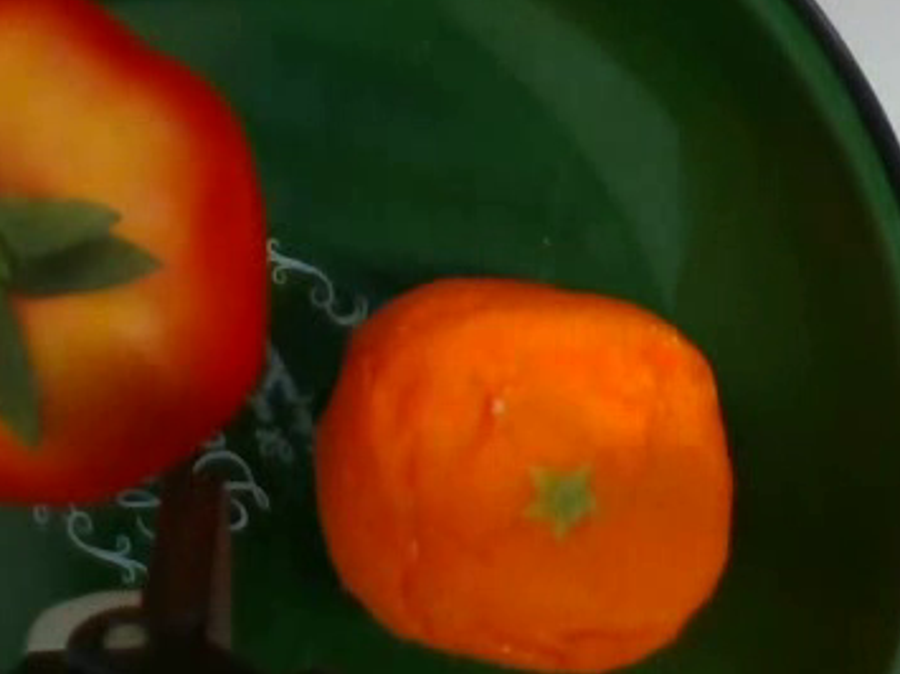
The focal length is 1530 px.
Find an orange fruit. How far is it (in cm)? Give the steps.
Pixel: (528, 477)
Endpoints: (494, 663), (556, 291)
Size in the image = √((556 - 494)² + (663 - 291)²) = 377 px
Physical size ≈ 5.1 cm
Distance from the camera = focal length · physical size / size in the image = 1530 · 5.1 / 377 = 20.7 cm
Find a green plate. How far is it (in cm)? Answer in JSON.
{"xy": [500, 44], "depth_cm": 24.9}
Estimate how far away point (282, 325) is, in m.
0.253
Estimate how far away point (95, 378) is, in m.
0.196
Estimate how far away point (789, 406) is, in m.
0.239
